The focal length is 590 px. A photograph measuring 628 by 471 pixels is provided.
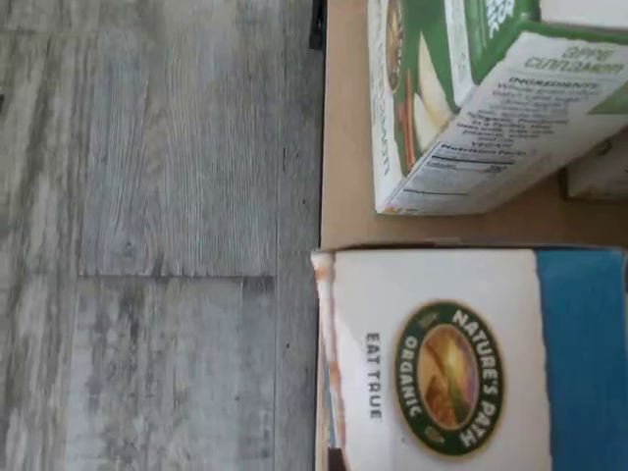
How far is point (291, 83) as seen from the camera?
43.1cm

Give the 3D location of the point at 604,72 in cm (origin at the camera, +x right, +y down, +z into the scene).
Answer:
(7.4, -4.5, 15.5)

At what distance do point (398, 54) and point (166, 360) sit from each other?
0.816ft

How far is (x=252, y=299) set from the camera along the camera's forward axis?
40.0cm

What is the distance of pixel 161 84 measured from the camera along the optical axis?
426mm

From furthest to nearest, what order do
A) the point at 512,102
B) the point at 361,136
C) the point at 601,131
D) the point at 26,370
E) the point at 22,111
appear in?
the point at 22,111 > the point at 26,370 > the point at 361,136 > the point at 601,131 > the point at 512,102

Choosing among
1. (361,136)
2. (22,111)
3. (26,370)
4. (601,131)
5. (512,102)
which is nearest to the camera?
(512,102)

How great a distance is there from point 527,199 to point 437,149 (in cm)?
14.1

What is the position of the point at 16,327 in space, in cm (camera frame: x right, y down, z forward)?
(-20.1, 5.3, 39.1)

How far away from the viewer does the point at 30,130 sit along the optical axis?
41.6 cm

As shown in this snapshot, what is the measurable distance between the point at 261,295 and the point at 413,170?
186mm

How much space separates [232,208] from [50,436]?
0.186 meters

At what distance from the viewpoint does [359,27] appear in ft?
1.160

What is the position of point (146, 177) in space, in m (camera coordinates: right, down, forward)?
(-0.122, -0.048, 0.413)

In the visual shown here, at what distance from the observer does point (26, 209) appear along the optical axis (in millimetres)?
406

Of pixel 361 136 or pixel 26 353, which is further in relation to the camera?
pixel 26 353

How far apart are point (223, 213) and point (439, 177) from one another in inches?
7.82

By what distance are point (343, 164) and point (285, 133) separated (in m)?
0.099

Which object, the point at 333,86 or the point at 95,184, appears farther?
the point at 95,184

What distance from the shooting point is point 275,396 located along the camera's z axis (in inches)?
15.35

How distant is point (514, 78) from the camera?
0.160 meters

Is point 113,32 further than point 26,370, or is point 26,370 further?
point 113,32

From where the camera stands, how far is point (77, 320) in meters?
0.393
